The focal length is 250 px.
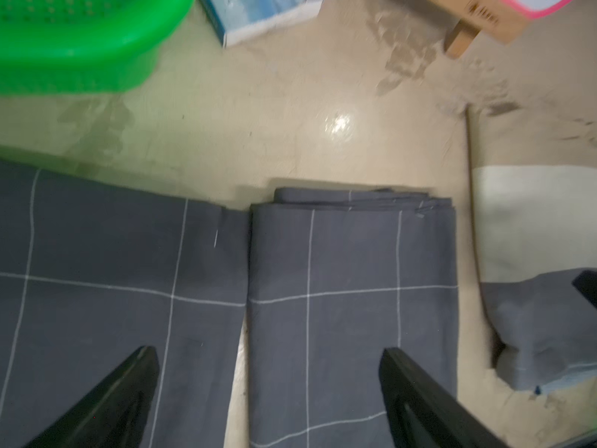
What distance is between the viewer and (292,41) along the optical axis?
0.219 metres

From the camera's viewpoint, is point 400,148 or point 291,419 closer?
point 291,419

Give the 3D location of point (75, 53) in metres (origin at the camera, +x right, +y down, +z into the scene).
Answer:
(-0.097, -0.069, 0.098)

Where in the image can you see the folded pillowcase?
(351,290)

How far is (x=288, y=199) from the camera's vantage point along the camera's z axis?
206 millimetres

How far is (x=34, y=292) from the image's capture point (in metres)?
0.138

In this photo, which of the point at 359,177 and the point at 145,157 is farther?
the point at 359,177

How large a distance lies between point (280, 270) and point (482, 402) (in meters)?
0.264

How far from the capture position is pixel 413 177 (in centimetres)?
26.3

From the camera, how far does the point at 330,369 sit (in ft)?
0.694

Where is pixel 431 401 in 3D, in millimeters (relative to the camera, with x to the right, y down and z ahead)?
(37, 47, 77)

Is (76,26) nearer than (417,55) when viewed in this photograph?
Yes

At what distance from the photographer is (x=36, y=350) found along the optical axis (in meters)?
0.139

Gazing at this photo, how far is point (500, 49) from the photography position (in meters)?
0.315

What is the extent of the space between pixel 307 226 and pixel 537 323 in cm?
26.2

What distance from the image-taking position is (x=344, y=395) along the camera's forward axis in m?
0.217

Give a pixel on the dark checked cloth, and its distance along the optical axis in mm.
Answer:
(80,271), 146 mm

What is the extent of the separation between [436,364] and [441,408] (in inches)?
8.35

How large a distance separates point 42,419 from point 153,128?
189mm
